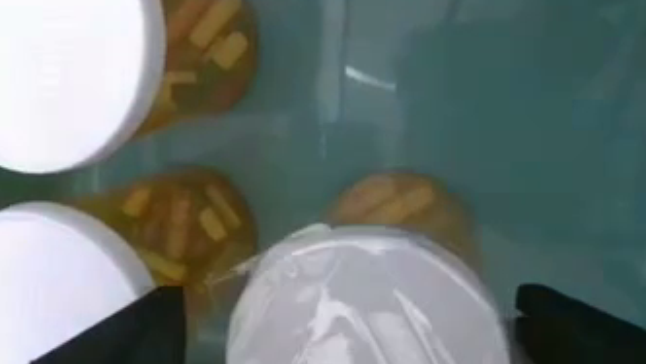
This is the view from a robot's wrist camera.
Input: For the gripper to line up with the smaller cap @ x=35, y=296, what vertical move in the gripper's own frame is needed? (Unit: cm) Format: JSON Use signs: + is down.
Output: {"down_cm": -0.6}
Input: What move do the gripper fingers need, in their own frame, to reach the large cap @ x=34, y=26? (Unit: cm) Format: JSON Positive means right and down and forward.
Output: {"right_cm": -5.1, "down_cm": -4.8, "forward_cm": 0.3}
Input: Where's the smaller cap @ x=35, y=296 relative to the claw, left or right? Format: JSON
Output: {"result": "left"}
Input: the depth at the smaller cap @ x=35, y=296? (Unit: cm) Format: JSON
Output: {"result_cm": 10.4}
